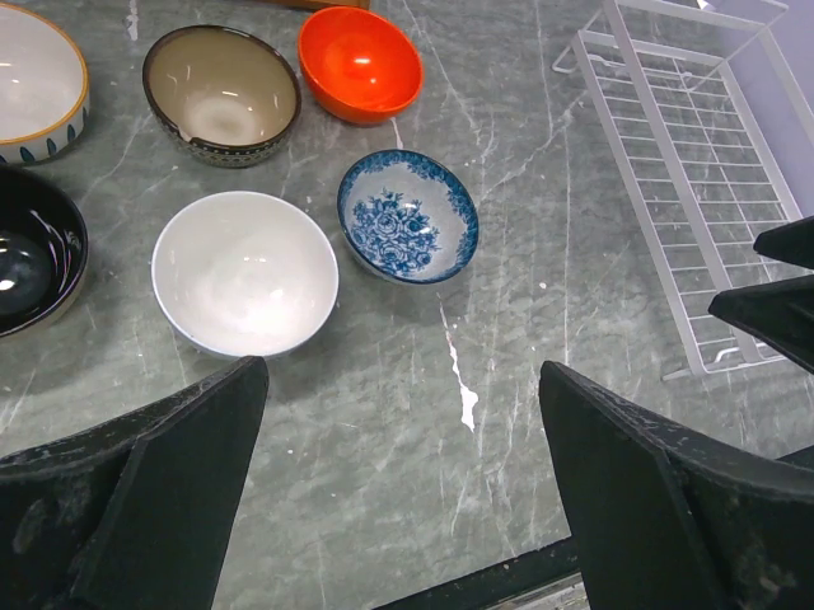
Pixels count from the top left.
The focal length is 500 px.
**Question:** How far is the white bowl near (244, 267) from the end of the gripper fingers? (in inches) Round it. Digits only.
**Answer:** 10

**Question:** The gripper needs to line up with the tan bowl near (221, 89); what side-to-side move does that take? (in inches) Round it. Digits only. Count right as positive.
**Answer:** -6

**Question:** to reach the orange bowl near (363, 70) do the jaws go right?
**Answer:** No.

**Question:** Please say distance from gripper finger tip until the glossy black bowl near (43, 234). (in inches) Round it. Digits only.
**Answer:** 12

**Question:** What's the z-distance of the orange bowl near (363, 70) from the camera? (in inches) Round it. Digits only.
**Answer:** 18

**Question:** What is the depth gap between the gripper fingertips and the tan bowl near (221, 89), along the approach direction only? (in inches) Round it. Digits only.
**Answer:** 13

